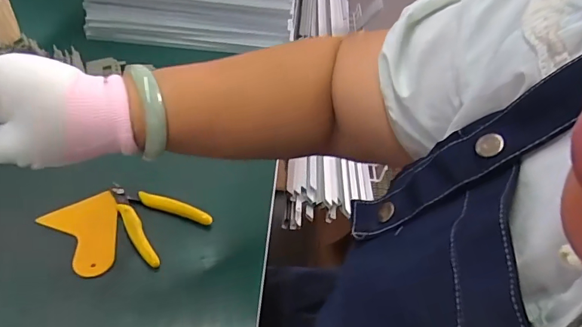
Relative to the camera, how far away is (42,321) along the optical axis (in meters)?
0.383

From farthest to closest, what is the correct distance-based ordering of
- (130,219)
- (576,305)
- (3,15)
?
1. (3,15)
2. (130,219)
3. (576,305)

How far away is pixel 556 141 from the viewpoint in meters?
0.207

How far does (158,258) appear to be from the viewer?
428 mm

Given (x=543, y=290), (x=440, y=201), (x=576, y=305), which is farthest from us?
(x=440, y=201)

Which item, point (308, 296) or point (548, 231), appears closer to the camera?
point (548, 231)

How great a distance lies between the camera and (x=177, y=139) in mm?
347

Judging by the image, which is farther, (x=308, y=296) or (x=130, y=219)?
(x=308, y=296)

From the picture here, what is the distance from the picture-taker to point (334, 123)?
37.7 centimetres

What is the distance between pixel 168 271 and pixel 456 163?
0.302 m

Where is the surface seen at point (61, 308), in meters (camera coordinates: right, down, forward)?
(-0.208, 0.132, 0.391)

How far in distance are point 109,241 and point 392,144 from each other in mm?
295

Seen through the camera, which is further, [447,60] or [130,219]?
[130,219]

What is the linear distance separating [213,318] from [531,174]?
29.6cm

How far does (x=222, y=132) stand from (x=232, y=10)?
38.4 cm

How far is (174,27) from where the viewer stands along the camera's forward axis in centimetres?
69.5

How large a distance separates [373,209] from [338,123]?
11.0 cm

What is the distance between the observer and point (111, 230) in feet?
1.464

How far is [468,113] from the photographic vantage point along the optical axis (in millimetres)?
252

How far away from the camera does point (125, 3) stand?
0.676m

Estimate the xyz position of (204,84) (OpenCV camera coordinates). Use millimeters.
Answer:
(-69, -63, 341)

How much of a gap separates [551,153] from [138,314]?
0.349 m

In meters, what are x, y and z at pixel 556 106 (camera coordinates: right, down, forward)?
(0.127, -0.027, 0.207)
